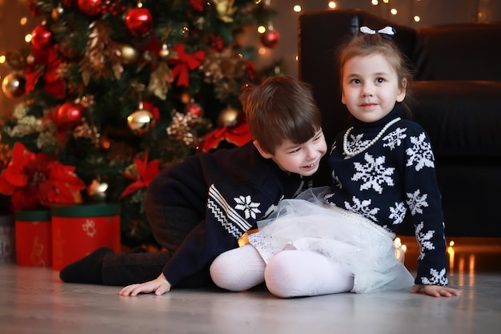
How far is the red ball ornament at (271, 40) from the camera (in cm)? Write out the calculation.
Edges: (260, 38), (279, 38)
True size ≈ 6.7 cm
Size in the image = 279 - 260 = 19 px
Focal length ≈ 680 px
Distance from the camera = focal length * true size / size in the image = 680 * 6.7 / 19 = 239.8 cm
